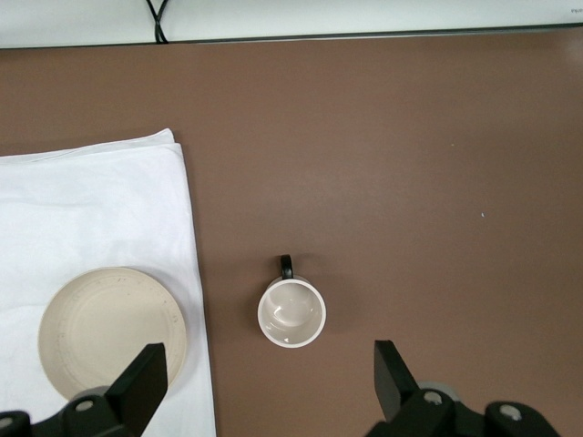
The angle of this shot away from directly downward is 2°.
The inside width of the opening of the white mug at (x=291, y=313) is 0.089m.
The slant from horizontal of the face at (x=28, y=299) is 1°.
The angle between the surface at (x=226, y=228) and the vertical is 90°.
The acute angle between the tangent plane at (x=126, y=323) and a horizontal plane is 0°.
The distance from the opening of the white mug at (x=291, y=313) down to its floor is 0.077m.
